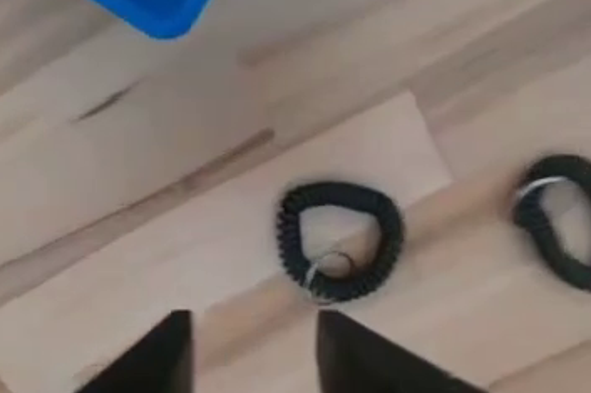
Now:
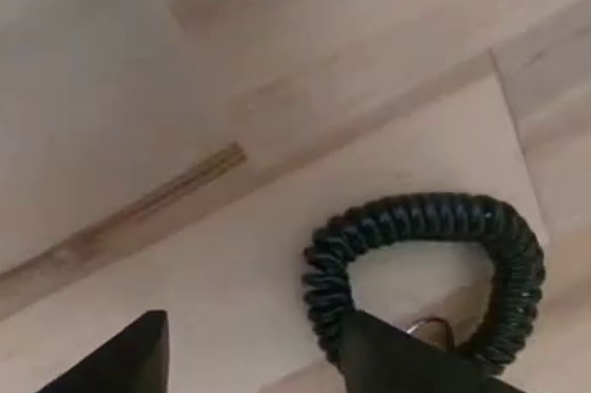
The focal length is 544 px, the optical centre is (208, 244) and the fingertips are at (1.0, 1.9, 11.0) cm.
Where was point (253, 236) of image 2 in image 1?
[270, 183]
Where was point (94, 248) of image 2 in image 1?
[193, 184]
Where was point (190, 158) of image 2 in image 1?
[243, 135]
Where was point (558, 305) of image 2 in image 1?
[458, 222]
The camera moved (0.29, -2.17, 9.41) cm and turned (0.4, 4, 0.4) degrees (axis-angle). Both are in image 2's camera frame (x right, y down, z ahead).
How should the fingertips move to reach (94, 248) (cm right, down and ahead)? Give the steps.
Match in image 1: (193, 184)
Lens distortion: small
Without the rotation = (193, 184) rotated by (-0.4, -4, -0.4) degrees = (154, 188)
Shift in x = 154 - 94 = 60 px
Pixels from centre = 154 - 208 = -54 px
Depth = (focal length * move right - pixels from centre * move ahead) / shift = (544 * 0.29 - (-54) * 9.41) / 60 = (157.76 - (-508.14)) / 60 = 665.9 / 60 = 11.1 cm
Right of the camera = (x - centre x) * depth / focal length = (94 - 208) * 11.1 / 544 = -2.3 cm
Down from the camera = (y - centre y) * depth / focal length = (248 - 244) * 11.1 / 544 = 0.1 cm
Offset = (right, down, depth) - fingertips = (-2.3, 0.1, 11.1) - (1.0, 1.9, 11.0) = (-3.3, -1.8, 0.1) cm
Between the fingers? maybe
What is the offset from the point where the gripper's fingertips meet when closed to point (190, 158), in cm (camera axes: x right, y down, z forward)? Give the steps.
Match in image 1: (243, 135)
Lens distortion: small
Without the rotation = (243, 135) rotated by (-0.4, -4, -0.4) degrees = (204, 139)
Shift in y = 139 - 158 = -19 px
Pixels from centre = 139 - 244 = -105 px
Depth = (focal length * move down - pixels from centre * move ahead) / shift = (544 * (-2.17) - (-105) * 9.41) / (-19) = (-1180.48 - (-988.05)) / (-19) = -192.43 / (-19) = 10.1 cm
Right of the camera = (x - centre x) * depth / focal length = (190 - 208) * 10.1 / 544 = -0.3 cm
Down from the camera = (y - centre y) * depth / focal length = (158 - 244) * 10.1 / 544 = -1.6 cm
Offset = (right, down, depth) - fingertips = (-0.3, -1.6, 10.1) - (1.0, 1.9, 11.0) = (-1.3, -3.5, -0.9) cm
Between the fingers? no
